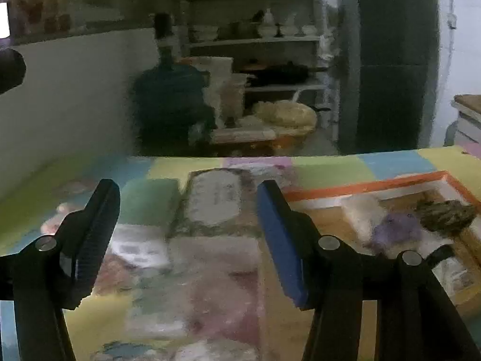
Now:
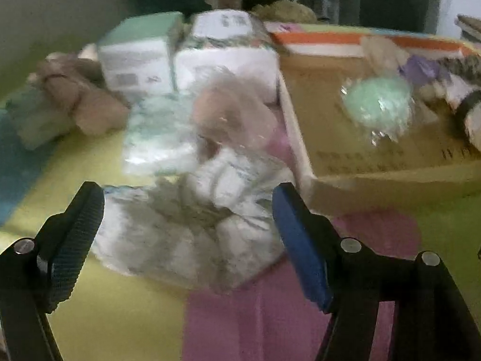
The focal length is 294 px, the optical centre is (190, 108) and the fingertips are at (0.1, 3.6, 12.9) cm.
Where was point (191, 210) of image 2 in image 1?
out of view
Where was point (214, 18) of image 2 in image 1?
[206, 190]
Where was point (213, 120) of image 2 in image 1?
[199, 310]
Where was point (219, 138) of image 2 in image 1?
[203, 319]
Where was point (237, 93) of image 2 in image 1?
[220, 284]
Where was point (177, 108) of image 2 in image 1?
[170, 289]
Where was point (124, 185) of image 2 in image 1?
[129, 344]
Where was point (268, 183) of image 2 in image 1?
out of view
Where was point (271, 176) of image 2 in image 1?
[238, 357]
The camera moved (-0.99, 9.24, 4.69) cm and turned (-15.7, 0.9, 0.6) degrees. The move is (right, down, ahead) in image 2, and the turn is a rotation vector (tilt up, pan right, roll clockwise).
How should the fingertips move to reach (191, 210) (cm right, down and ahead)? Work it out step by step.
Same point in image 1: out of view, so can't triangulate
Estimated depth: about 14.0 cm
Right of the camera: about 0.0 cm
Down from the camera: about 5.0 cm
From the fingertips = (right, down, depth) - fingertips = (0.0, 5.0, 14.0) - (0.1, 3.6, 12.9) = (-0.1, 1.4, 1.1) cm
If I closed now, would that point be between the fingertips? maybe
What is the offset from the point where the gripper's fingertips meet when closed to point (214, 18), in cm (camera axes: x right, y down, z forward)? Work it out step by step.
Same point in image 1: (206, 190)
Lens distortion: small
Without the rotation = (206, 190) rotated by (15.7, -0.9, -0.6) degrees = (201, 107)
Parallax in y = 107 - 18 = 89 px
Pixels from centre = 107 - 108 = -1 px
Depth = (focal length * move down - pixels from centre * move ahead) / parallax = (294 * 9.24 - (-1) * 4.69) / 89 = (2716.56 - (-4.69)) / 89 = 2721.25 / 89 = 30.6 cm
Right of the camera: about 2.5 cm
Down from the camera: about -9.6 cm
From the fingertips = (right, down, depth) - fingertips = (2.5, -9.6, 30.6) - (0.1, 3.6, 12.9) = (2.4, -13.2, 17.7) cm
If I closed now, would that point be between the fingertips? no
